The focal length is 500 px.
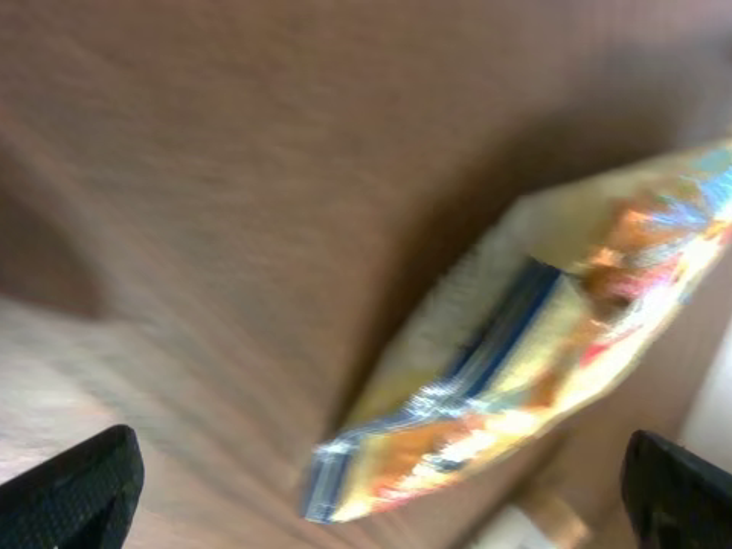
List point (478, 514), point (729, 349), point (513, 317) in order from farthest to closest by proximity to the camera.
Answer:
point (729, 349), point (478, 514), point (513, 317)

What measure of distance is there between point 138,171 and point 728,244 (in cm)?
40.8

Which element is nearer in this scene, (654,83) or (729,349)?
(654,83)

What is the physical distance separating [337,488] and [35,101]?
0.144 m

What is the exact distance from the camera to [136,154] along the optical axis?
91 millimetres

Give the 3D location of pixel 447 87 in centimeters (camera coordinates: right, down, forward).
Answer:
(2.1, -4.8, 12.5)

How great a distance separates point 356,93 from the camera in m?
0.111

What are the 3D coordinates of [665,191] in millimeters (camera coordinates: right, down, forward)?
(91, -25, 147)

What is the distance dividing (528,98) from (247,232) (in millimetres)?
92

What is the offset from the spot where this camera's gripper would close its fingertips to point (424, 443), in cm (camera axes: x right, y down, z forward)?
(1.6, 1.8, 5.8)

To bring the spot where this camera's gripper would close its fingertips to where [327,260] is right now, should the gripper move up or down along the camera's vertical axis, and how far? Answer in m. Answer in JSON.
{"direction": "up", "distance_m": 0.038}

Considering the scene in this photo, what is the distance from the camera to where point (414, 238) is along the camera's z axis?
148 mm

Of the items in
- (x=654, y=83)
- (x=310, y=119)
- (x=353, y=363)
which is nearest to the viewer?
(x=310, y=119)

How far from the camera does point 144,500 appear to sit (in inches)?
5.44

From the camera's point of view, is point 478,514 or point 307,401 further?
point 478,514

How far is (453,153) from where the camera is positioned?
0.456 ft

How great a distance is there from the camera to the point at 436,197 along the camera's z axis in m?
0.144

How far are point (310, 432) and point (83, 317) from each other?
0.291 ft

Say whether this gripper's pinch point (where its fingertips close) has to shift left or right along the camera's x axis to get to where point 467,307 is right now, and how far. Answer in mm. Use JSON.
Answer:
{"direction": "right", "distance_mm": 28}

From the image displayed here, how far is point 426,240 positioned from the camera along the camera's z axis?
0.497ft

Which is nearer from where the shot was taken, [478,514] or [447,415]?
[447,415]

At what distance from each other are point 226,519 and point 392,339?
8.1 cm

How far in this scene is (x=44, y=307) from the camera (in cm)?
9.6

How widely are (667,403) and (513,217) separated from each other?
51.7 centimetres

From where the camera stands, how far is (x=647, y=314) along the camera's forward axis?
0.151 m

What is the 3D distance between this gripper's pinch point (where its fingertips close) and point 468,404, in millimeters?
55

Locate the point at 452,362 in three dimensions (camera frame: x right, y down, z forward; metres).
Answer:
(0.025, 0.026, 0.144)
